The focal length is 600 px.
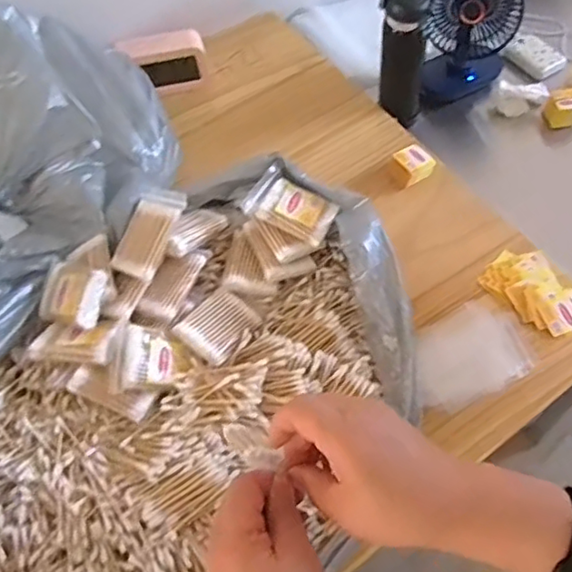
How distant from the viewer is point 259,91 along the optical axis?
94.4 cm

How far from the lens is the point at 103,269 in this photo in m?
0.611

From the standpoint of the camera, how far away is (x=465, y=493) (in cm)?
37.0

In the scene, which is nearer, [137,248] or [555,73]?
[137,248]

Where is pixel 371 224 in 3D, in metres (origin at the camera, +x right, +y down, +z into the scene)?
(0.085, -0.060, 0.583)

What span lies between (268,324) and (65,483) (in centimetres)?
22.6

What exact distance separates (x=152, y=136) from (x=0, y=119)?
0.548 ft

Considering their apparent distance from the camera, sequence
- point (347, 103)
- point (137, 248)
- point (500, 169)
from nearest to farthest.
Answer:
point (137, 248)
point (347, 103)
point (500, 169)

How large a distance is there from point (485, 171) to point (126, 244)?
72.3cm

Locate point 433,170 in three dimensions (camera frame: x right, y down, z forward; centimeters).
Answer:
(20.2, -15.8, 79.9)

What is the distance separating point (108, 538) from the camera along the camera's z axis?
54.6cm

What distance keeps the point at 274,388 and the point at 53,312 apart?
0.737ft

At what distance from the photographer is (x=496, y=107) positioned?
3.067ft

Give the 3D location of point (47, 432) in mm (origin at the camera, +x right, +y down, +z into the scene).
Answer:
(-211, 129, 573)

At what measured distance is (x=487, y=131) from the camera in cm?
104.3

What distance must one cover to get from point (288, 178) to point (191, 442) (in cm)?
28.3

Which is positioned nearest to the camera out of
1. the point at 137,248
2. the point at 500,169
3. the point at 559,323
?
the point at 137,248

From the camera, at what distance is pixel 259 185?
0.635 m

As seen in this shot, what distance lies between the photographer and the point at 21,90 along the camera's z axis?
69.1cm

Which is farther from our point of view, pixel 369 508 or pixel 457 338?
pixel 457 338

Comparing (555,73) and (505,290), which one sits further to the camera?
(555,73)

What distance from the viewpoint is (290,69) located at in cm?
97.0

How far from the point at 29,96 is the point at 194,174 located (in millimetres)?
316
